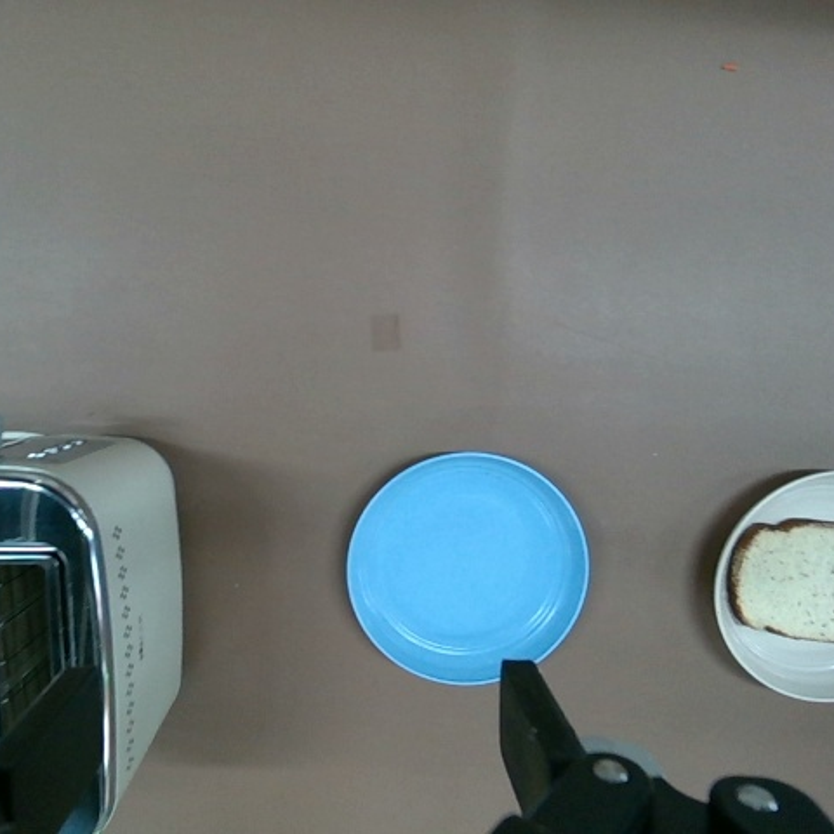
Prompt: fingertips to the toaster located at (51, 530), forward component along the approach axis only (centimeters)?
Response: approx. 22.5 centimeters

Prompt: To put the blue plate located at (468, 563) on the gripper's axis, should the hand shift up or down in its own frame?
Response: down

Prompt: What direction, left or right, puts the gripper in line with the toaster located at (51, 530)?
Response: left

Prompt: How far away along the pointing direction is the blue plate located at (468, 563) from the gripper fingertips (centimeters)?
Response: approx. 39.8 centimeters

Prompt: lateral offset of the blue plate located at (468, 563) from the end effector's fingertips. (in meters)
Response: right: 0.111 meters

